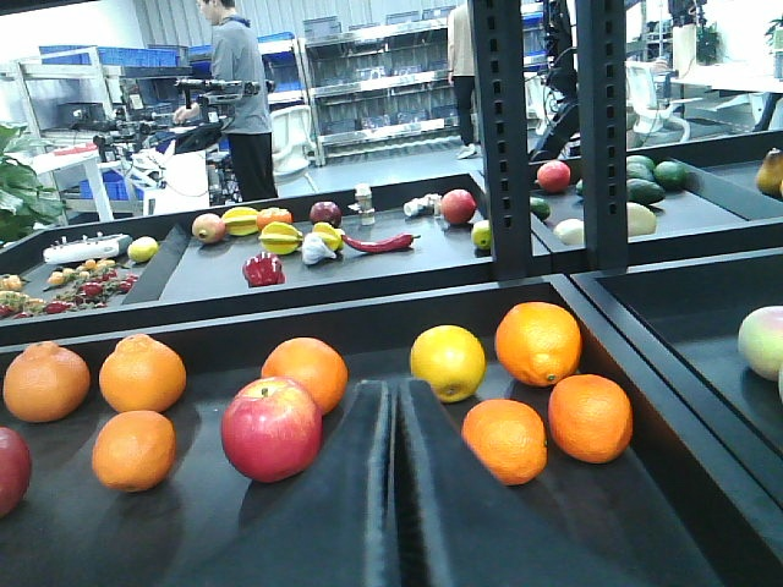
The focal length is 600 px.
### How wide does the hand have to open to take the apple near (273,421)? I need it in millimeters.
93 millimeters

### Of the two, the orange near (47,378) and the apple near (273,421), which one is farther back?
the orange

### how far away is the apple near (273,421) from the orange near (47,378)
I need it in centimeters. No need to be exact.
36 centimeters

